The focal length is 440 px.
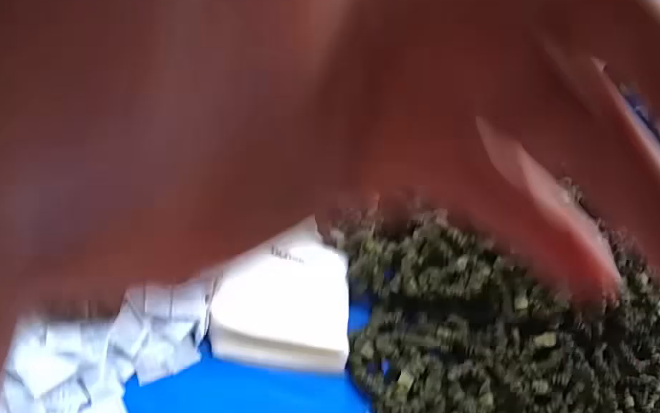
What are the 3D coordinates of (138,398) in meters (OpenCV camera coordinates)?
(-0.171, 0.172, 0.346)

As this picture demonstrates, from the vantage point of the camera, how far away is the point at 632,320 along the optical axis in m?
0.480

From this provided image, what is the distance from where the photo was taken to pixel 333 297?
46.7 centimetres

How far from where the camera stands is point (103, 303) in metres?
0.347

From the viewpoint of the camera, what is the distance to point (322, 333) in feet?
1.434

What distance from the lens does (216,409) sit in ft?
1.211

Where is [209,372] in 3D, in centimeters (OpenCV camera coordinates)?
(-11.5, 16.0, 39.5)

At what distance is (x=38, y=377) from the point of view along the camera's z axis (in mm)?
299

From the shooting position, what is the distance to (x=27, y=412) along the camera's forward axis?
0.276 meters

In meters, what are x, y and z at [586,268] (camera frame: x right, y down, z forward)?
(0.079, 0.014, 0.117)

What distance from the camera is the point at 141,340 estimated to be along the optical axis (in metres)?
0.372

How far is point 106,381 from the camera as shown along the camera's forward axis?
1.115ft
